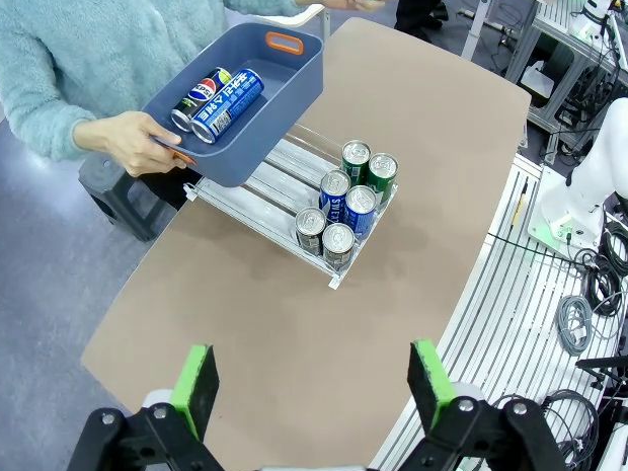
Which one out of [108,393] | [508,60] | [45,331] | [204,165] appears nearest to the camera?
[204,165]

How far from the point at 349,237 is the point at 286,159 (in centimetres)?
28.6

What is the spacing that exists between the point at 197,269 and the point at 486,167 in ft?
2.232

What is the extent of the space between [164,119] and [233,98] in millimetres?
122

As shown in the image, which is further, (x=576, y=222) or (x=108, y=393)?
(x=108, y=393)

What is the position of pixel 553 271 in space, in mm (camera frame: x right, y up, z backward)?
(632, -96, -816)

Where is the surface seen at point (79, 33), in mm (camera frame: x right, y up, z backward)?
(-397, 341, -457)

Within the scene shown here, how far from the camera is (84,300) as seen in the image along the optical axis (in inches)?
62.71

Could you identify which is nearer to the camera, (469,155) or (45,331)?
(469,155)

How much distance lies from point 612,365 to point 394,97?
80.9cm

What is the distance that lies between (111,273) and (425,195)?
157.0 centimetres

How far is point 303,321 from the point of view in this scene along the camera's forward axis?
2.177 ft

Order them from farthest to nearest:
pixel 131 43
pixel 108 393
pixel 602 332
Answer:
pixel 108 393 > pixel 602 332 > pixel 131 43

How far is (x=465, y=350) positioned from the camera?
2.486 ft

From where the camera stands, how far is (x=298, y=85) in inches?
20.79

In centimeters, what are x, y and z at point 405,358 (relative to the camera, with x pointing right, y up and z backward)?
(16.9, -22.6, -63.2)

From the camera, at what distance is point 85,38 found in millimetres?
471

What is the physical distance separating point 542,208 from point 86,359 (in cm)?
118.1

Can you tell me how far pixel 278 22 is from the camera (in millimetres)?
1000

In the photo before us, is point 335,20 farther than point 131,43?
Yes

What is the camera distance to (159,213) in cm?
175.5

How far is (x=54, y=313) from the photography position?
1565 millimetres

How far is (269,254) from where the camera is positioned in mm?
713
